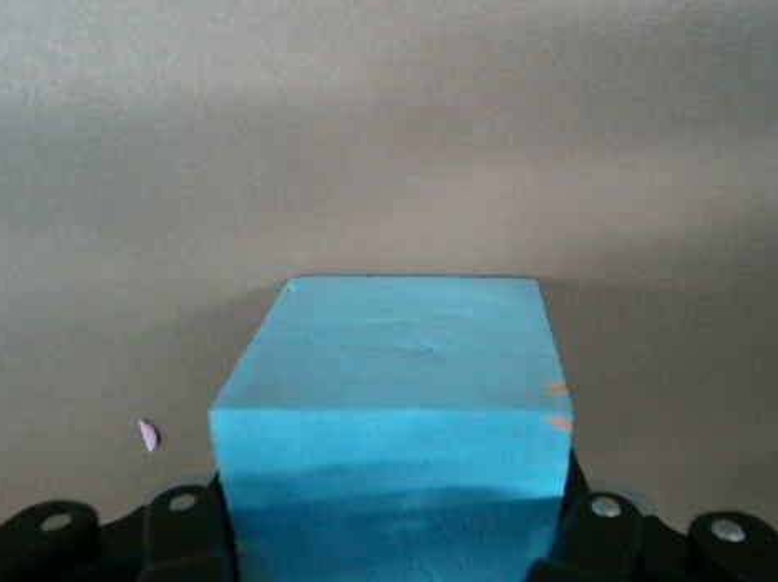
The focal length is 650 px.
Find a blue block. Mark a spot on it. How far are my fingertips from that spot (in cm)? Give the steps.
Where the fingertips would meet: at (411, 462), depth ≈ 16.4 cm
Blue block: at (392, 412), depth ≈ 10.3 cm
Forward = object depth - fingertip depth = 10.3 - 16.4 = -6.1 cm
Right of the fingertips ≈ 0.1 cm
Down from the fingertips ≈ -3.1 cm
Straight-line distance = sqrt(forward^2 + right^2 + down^2) = sqrt((-6.1)^2 + 0.1^2 + (-3.1)^2) = 6.8 cm
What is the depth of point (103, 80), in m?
0.146
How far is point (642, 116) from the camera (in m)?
0.150
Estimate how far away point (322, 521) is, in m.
0.111
